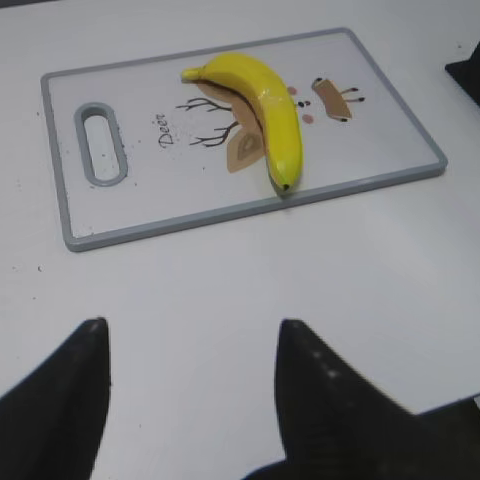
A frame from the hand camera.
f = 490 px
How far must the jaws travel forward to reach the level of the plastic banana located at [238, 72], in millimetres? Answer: It's 402 millimetres.
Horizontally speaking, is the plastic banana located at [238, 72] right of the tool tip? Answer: Yes.
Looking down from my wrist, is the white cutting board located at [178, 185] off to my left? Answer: Yes.
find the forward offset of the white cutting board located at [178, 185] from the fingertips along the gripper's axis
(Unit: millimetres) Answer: About 322 millimetres along the axis.
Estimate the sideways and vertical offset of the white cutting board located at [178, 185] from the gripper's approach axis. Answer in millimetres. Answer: Move 10 millimetres to the left and 47 millimetres down.
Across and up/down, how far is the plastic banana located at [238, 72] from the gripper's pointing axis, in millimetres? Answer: In the end effector's frame, pointing the fingers straight at the plastic banana located at [238, 72] calls for a shift of 47 millimetres to the right and 44 millimetres up.
